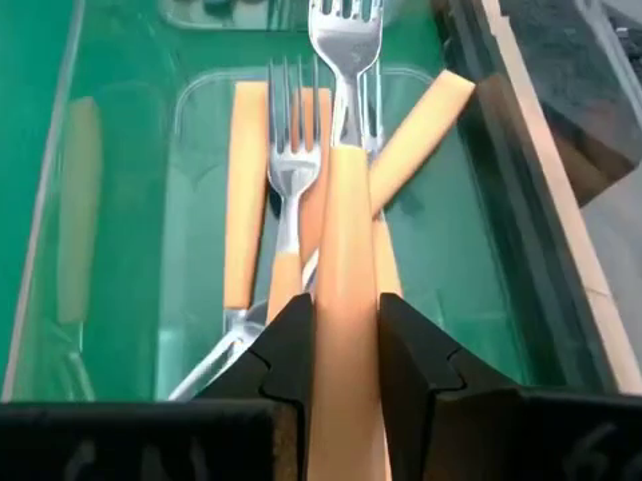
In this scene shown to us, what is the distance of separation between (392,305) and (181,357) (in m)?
0.113

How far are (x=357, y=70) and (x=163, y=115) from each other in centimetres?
13.5

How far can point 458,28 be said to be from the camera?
250mm

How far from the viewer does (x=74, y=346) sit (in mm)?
175

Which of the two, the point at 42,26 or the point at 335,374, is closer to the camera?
the point at 335,374

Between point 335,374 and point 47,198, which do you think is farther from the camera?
point 47,198

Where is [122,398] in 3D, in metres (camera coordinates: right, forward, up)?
(-0.081, 0.169, -0.064)

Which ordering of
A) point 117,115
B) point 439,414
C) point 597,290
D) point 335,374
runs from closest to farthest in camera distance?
1. point 439,414
2. point 335,374
3. point 597,290
4. point 117,115

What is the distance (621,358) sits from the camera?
0.180m

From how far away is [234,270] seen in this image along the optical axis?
0.572 ft

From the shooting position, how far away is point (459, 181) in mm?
228

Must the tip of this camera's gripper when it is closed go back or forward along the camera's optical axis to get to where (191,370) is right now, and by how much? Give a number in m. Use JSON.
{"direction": "forward", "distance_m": 0.064}

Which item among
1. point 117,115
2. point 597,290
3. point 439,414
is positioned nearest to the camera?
point 439,414

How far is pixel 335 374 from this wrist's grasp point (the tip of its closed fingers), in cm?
1.9

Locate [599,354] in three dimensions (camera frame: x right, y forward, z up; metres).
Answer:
(0.112, 0.181, -0.046)

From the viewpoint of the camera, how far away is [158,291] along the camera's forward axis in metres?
0.189

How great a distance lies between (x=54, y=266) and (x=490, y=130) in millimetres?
224

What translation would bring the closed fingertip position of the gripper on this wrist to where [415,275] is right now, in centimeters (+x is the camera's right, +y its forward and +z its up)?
(4.0, 9.3, 0.3)

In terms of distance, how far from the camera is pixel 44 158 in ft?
0.692

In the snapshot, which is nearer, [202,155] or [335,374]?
[335,374]

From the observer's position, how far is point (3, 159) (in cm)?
20.8

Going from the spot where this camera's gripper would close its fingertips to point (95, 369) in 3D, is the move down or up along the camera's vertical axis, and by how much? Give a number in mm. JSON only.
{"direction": "down", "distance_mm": 34}

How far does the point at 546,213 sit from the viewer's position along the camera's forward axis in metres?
0.206

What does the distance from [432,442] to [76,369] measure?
160 millimetres

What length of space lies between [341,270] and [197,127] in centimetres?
15.5

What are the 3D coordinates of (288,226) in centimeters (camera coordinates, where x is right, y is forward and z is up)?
(-1.3, 16.6, 0.5)
